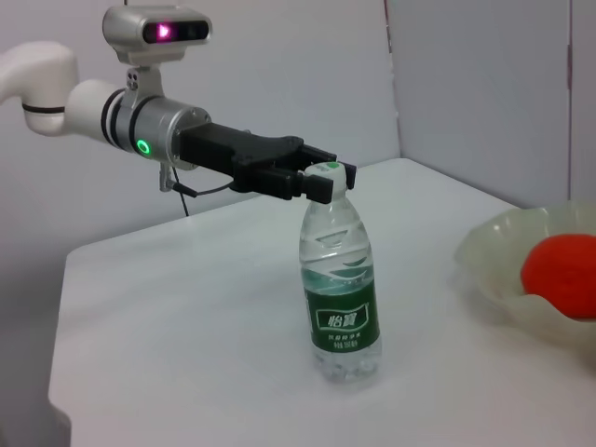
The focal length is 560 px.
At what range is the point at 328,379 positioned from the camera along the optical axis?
49.9 cm

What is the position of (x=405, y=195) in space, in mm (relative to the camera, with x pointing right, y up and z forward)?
(155, 46, 860)

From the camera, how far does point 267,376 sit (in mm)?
518

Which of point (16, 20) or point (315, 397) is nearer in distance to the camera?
point (315, 397)

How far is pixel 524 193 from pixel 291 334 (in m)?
0.380

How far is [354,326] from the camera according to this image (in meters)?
0.448

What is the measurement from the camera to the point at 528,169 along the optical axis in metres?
0.723

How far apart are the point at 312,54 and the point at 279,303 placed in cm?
46.6

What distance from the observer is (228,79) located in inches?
35.16

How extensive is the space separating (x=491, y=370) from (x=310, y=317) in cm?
15.8

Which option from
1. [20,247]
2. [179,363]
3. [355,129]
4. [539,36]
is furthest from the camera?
[355,129]

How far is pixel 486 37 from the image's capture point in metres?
0.725

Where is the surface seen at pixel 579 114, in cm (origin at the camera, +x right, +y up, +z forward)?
(30.1, 12.1, 62.2)

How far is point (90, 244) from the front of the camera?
89.2 cm

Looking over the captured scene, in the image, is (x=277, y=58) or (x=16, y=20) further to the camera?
(x=277, y=58)

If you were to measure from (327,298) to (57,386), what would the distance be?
1.005 feet

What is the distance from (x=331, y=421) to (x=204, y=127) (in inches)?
10.40

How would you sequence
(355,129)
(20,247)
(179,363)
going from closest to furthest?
(179,363)
(20,247)
(355,129)

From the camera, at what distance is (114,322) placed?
0.655 meters

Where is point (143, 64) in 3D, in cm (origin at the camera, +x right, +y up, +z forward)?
(-13.2, 13.2, 46.7)

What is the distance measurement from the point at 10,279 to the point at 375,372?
64.5 cm

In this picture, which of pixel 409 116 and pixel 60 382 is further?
pixel 409 116

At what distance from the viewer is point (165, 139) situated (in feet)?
1.532
